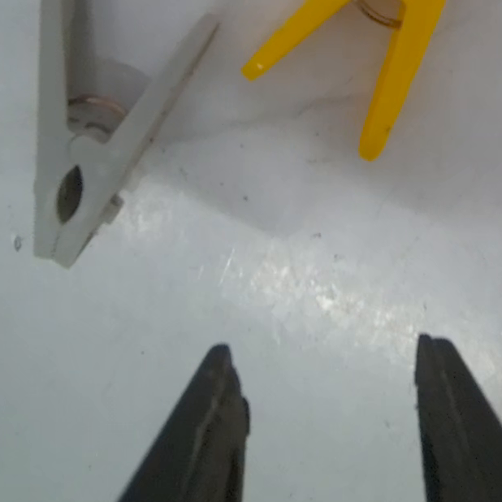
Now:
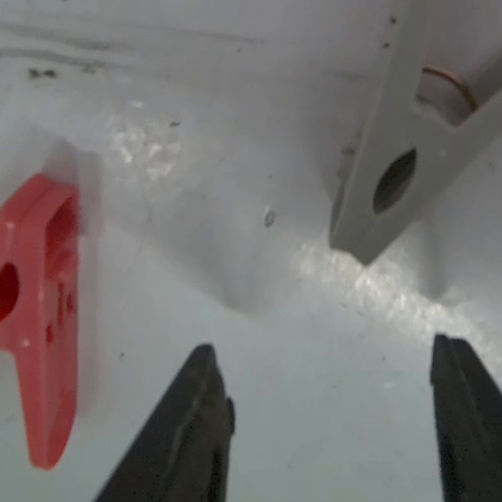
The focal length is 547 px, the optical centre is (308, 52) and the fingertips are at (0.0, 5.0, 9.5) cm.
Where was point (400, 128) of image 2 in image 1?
[61, 151]
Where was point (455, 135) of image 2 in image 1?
[105, 150]
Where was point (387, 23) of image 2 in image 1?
[39, 71]
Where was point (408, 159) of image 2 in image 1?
[76, 175]
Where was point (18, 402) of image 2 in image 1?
out of view
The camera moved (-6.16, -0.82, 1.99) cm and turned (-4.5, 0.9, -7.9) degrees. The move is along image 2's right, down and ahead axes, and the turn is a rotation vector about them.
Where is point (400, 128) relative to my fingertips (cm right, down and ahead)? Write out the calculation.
Same point in image 1: (61, 151)
Lens distortion: small
With the camera's turn undone = (61, 151) rotated by (4.5, -0.9, 7.9) degrees = (44, 73)
Shift in x = 44 − 400 = -356 px
Pixels from centre = 44 − 308 = -264 px
Depth = (focal length × move right − pixels from centre × move ahead) ÷ shift = (547 × (-6.16) − (-264) × 1.99) ÷ (-356) = (-3369.52 − (-525.36)) ÷ (-356) = -2844.16 ÷ (-356) = 8.0 cm
Right of the camera = (x − centre x) × depth ÷ focal length = (400 − 308) × 8.0 ÷ 547 = 1.3 cm
Down from the camera = (y − centre y) × depth ÷ focal length = (128 − 52) × 8.0 ÷ 547 = 1.1 cm
From the fingertips = (right, down, depth) − fingertips = (1.3, 1.1, 8.0) − (0.0, 5.0, 9.5) = (1.3, -3.9, -1.5) cm
Between the fingers? no
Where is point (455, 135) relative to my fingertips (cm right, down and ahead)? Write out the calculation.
Same point in image 1: (105, 150)
Lens distortion: small
With the camera's turn undone = (105, 150) rotated by (4.5, -0.9, 7.9) degrees = (88, 78)
Shift in x = 88 − 455 = -367 px
Pixels from centre = 88 − 308 = -220 px
Depth = (focal length × move right − pixels from centre × move ahead) ÷ shift = (547 × (-6.16) − (-220) × 1.99) ÷ (-367) = (-3369.52 − (-437.8)) ÷ (-367) = -2931.72 ÷ (-367) = 8.0 cm
Right of the camera = (x − centre x) × depth ÷ focal length = (455 − 308) × 8.0 ÷ 547 = 2.1 cm
Down from the camera = (y − centre y) × depth ÷ focal length = (135 − 52) × 8.0 ÷ 547 = 1.2 cm
From the fingertips = (right, down, depth) − fingertips = (2.1, 1.2, 8.0) − (0.0, 5.0, 9.5) = (2.1, -3.8, -1.5) cm
Between the fingers? no
